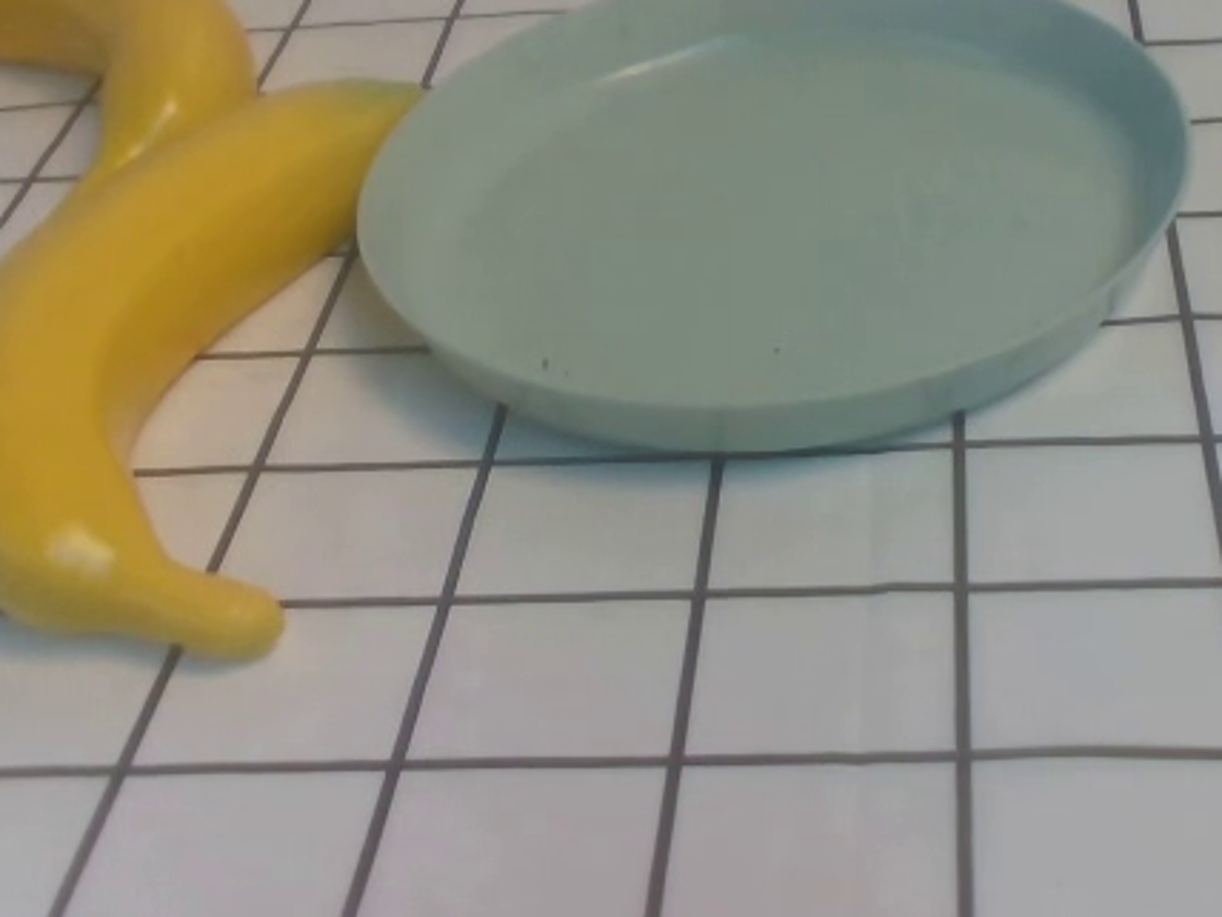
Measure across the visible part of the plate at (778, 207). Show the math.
Actual size ≈ 17.9 cm
Edges: (361, 208), (1174, 208)
Size in the image = 1174 - 361 = 813 px
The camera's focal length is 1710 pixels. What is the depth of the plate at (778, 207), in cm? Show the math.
Distance from the camera = focal length * actual size / size in the image = 1710 * 17.9 / 813 = 37.6 cm
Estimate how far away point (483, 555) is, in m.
0.329
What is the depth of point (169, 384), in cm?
37.3
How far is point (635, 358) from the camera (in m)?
0.366
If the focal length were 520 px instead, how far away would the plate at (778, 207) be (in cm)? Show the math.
Distance from the camera = focal length * actual size / size in the image = 520 * 17.9 / 813 = 11.4 cm
